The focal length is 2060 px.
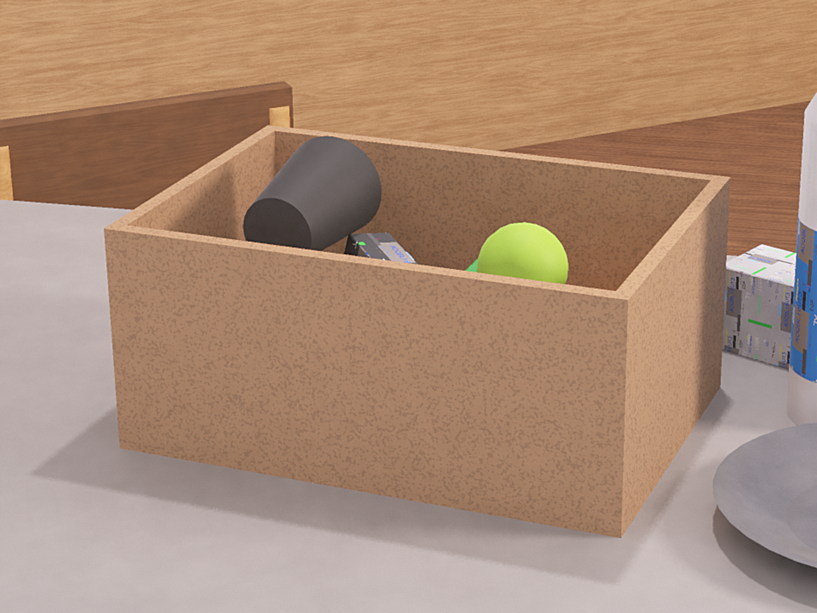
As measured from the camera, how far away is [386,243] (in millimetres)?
1533

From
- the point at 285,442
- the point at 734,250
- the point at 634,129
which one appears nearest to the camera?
the point at 285,442

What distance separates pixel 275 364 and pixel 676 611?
33.1cm

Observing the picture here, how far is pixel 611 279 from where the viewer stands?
1.579 m

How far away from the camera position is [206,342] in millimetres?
1439

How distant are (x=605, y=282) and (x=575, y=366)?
25.8 cm

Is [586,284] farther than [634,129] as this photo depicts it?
No

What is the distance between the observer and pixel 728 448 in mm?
1489

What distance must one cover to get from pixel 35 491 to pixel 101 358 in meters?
0.232

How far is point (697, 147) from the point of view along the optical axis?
5231 millimetres

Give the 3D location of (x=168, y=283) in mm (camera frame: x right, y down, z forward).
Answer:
(-167, -16, 1434)

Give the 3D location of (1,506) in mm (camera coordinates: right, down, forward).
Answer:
(-280, 137, 1420)

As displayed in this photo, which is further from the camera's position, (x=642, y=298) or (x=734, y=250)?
(x=734, y=250)

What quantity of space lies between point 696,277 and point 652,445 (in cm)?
13.4

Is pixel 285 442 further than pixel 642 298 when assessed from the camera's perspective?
Yes

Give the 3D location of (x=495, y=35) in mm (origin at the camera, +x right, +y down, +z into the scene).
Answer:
(216, -673, 5119)

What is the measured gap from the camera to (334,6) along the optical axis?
4906 millimetres

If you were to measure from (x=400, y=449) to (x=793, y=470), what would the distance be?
275 millimetres

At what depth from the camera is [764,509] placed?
1382mm

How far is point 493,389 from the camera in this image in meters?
1.363

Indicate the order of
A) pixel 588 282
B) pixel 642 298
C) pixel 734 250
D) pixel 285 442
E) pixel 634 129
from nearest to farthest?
pixel 642 298
pixel 285 442
pixel 588 282
pixel 734 250
pixel 634 129

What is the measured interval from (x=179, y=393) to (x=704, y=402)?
392 millimetres

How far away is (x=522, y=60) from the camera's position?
517.7cm
